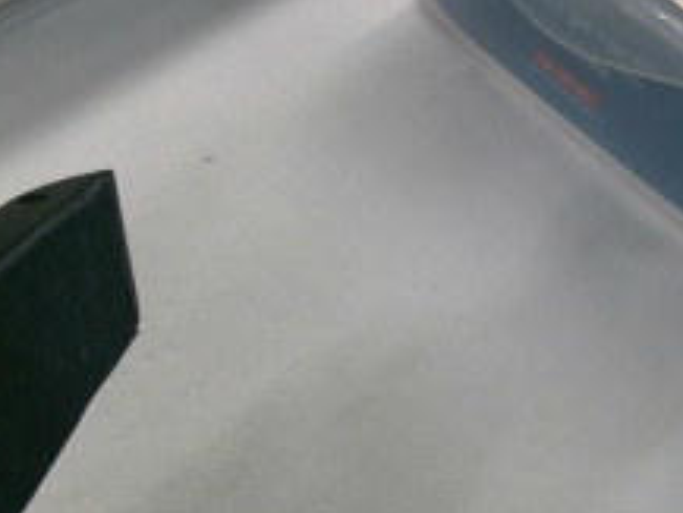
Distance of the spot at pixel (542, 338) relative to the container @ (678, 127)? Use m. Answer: 0.052 m
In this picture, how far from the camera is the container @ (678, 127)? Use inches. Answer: 5.2 in
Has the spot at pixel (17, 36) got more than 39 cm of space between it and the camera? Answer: no
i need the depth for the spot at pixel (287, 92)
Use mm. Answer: 173 mm
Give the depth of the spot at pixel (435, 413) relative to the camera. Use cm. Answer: 13.5 cm
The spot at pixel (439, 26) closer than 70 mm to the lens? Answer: no
